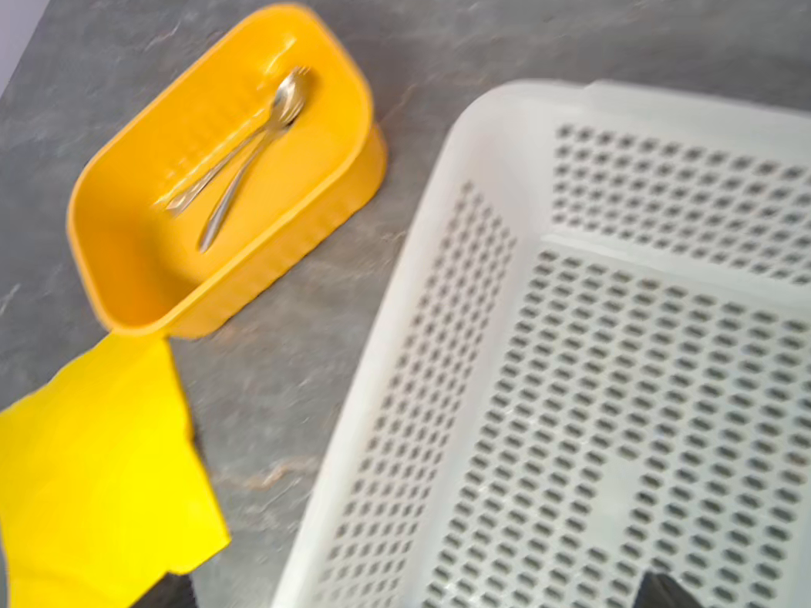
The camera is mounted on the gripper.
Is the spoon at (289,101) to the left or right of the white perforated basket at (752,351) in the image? left
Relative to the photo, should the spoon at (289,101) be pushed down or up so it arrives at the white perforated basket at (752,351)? down
